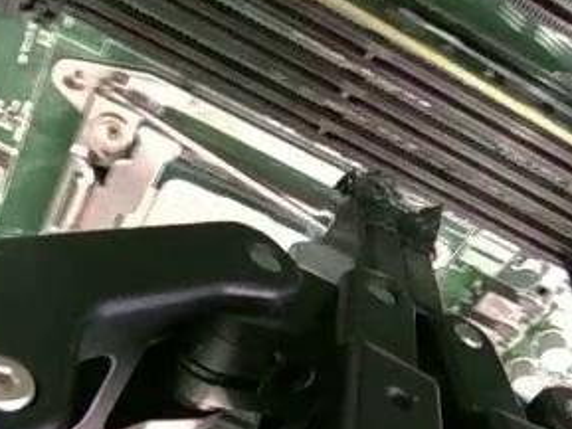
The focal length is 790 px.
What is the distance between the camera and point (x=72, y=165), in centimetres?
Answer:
about 18.8 cm
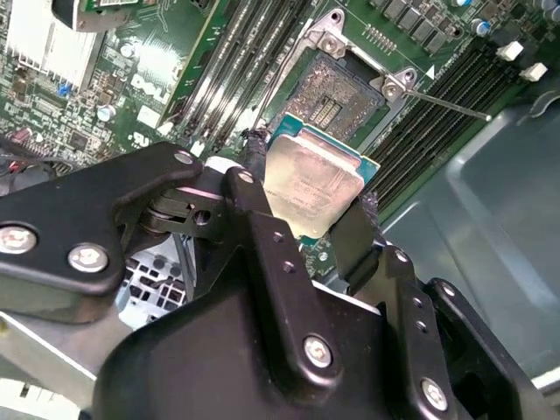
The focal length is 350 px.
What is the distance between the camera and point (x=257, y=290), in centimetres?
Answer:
about 7.4 cm
